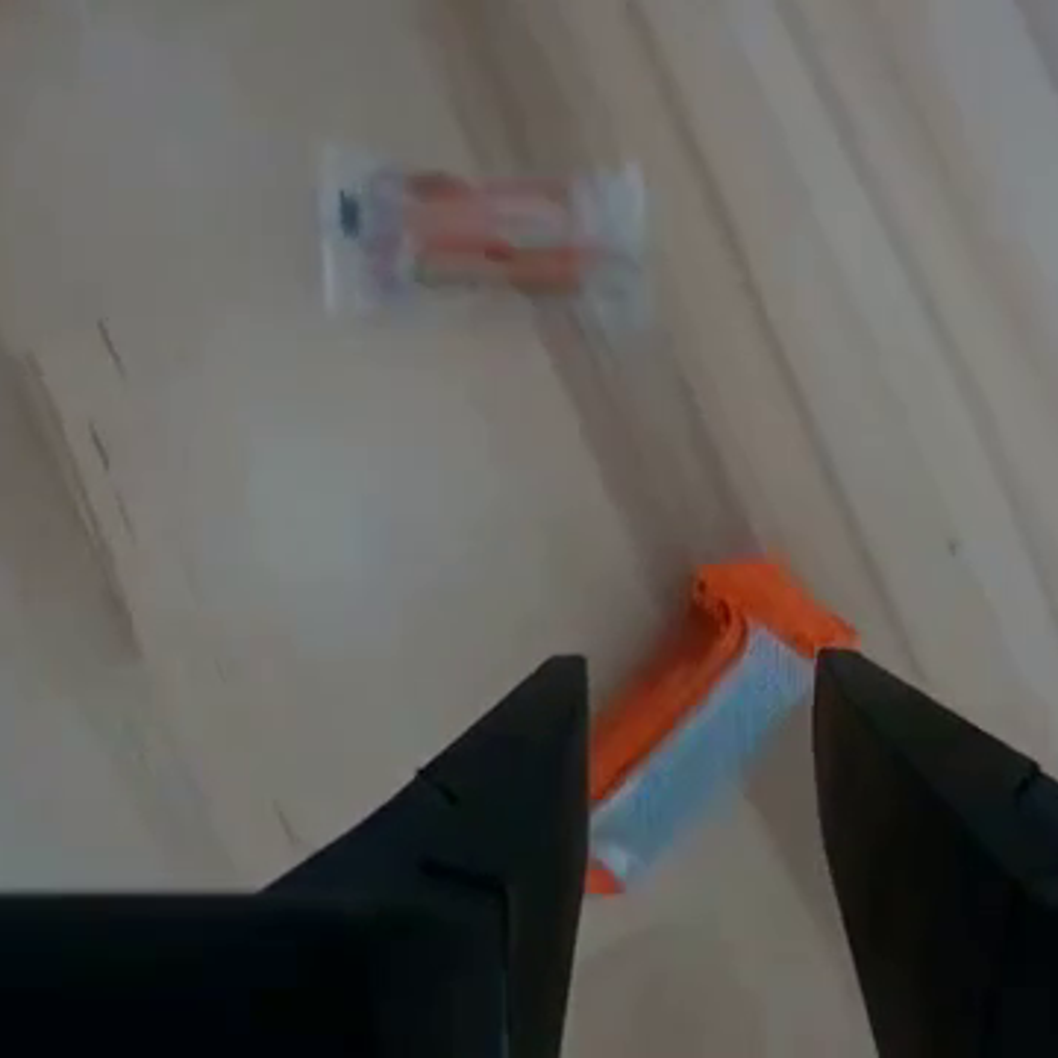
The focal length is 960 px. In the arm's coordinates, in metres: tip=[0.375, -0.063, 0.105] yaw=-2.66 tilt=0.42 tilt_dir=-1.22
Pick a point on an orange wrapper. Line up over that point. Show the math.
Orange wrapper: pixel (703, 739)
Going straight down, the gripper lands at: (604, 641)
Offset right in the picture ≈ 0.021 m
Offset up in the picture ≈ -0.020 m
Picture right, in the arm's axes = (cos(yaw), sin(yaw)) = (cos(-2.66), sin(-2.66)) = (-0.886, -0.463)
Picture up, in the arm's axes = (-sin(yaw), cos(yaw)) = (0.463, -0.886)
Move = offset right × picture right + offset up × picture up = 0.021 × (-0.886, -0.463) + (-0.020) × (0.463, -0.886) = (-0.028, 0.008) m
Goal = tip + move = (0.375, -0.063) + (-0.028, 0.008) = (0.347, -0.055) m
Distance to move = √((-0.028)² + 0.008²) = 0.029 m
Lined up to begin with (within 0.02 m)? 0.029 ≥ 0.02, so no
